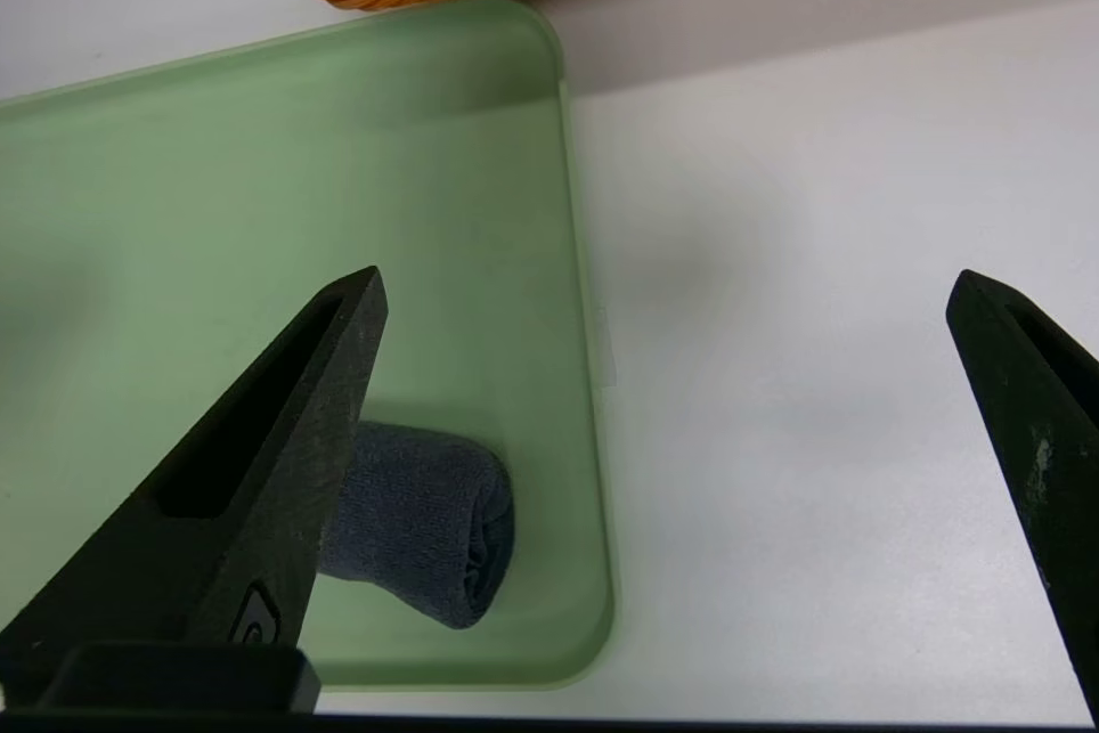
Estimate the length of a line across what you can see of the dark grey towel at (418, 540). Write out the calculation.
Actual span ≈ 5.8 cm
Opposite edges: (401, 599), (450, 435)
Apparent span = √((450 - 401)² + (599 - 435)²) = 171 px
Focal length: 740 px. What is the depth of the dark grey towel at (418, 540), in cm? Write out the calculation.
Depth = focal length · actual span / apparent span = 740 · 5.8 / 171 = 25.1 cm
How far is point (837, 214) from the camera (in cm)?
27.2
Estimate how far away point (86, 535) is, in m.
0.335
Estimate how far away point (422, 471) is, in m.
0.253
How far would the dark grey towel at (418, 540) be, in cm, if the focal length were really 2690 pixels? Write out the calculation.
Depth = focal length · actual span / apparent span = 2690 · 5.8 / 171 = 91.2 cm
